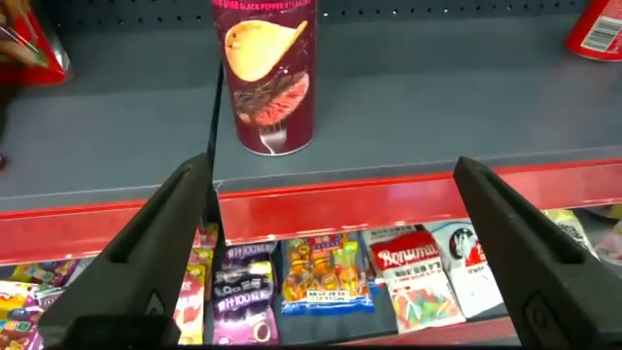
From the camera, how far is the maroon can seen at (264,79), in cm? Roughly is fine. ~21cm
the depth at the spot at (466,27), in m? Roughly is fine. ~0.44m
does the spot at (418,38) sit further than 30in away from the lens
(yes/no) no
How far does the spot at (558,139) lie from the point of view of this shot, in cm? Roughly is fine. ~27cm
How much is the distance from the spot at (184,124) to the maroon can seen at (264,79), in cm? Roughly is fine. ~11cm
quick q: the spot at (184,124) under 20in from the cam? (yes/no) yes
